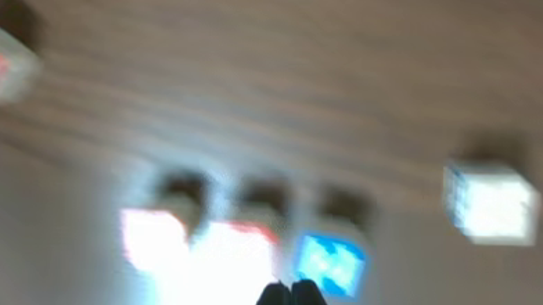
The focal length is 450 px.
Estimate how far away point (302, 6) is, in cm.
23.6
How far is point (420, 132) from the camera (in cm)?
24.6
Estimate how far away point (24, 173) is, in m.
0.270
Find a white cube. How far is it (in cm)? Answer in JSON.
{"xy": [492, 200], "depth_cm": 22.0}
